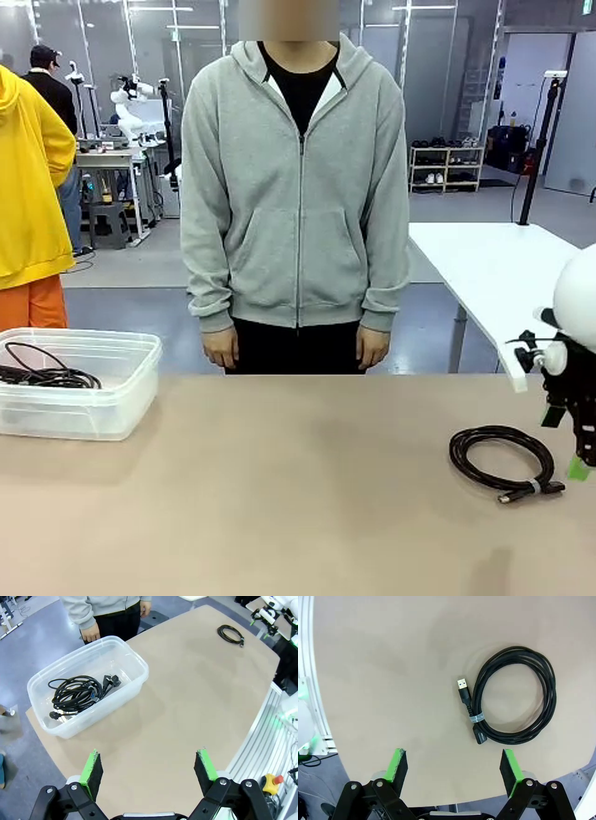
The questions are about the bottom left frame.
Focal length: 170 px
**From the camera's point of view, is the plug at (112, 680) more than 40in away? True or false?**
false

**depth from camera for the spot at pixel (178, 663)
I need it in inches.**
~25in

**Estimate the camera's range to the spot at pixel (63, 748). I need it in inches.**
~17in

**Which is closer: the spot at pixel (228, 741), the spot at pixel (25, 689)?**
the spot at pixel (228, 741)

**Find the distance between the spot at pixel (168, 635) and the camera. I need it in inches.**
~28in

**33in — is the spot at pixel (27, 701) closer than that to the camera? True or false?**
false

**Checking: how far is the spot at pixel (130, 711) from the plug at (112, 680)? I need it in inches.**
~4in

